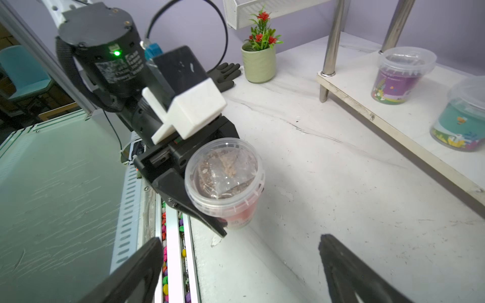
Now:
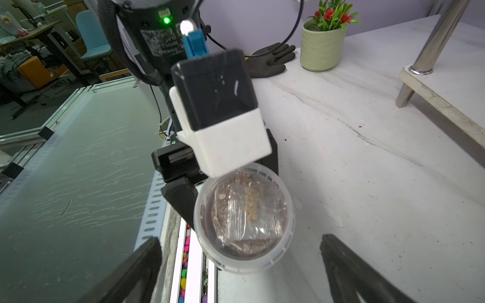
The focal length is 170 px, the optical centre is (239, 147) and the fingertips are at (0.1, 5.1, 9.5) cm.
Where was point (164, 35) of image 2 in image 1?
[116, 64]
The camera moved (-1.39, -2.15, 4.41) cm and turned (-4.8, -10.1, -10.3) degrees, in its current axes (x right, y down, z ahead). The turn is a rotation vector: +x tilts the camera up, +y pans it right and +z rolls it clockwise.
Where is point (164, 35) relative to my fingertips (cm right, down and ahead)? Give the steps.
In image 1: (116, 64)
Lens distortion: small
Without the rotation = (116, 64) rotated by (4.8, 10.1, 10.3) degrees = (169, 37)
Shift in x = 169 − 164 = 5 px, too small to triangulate
Estimated depth ≈ 12.0 cm
Right of the camera ≈ -5.3 cm
Down from the camera ≈ -7.4 cm
From the fingertips = (right, down, depth) − fingertips = (-5.3, -7.4, 12.0) − (0.1, 5.1, 9.5) = (-5.4, -12.5, 2.5) cm
If I closed now, would that point be between the fingertips? no
